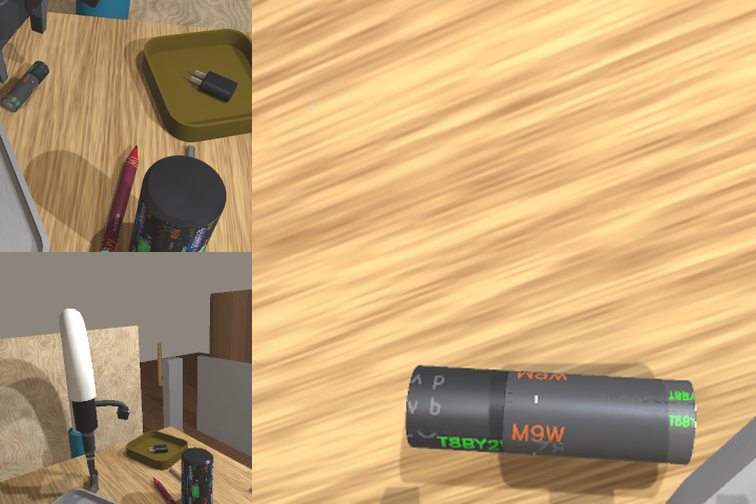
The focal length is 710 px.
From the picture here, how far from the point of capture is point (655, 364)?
0.598ft

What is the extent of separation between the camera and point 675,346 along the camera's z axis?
181mm

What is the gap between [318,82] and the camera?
0.176 meters

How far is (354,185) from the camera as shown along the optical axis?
0.593 ft

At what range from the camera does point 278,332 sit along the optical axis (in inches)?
7.56

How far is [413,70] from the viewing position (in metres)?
0.173

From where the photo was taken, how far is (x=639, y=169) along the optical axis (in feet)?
0.564

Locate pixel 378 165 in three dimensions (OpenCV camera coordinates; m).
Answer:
(-0.031, -0.021, 0.179)

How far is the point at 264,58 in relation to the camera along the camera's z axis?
0.176 meters

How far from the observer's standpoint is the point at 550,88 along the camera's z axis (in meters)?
0.170
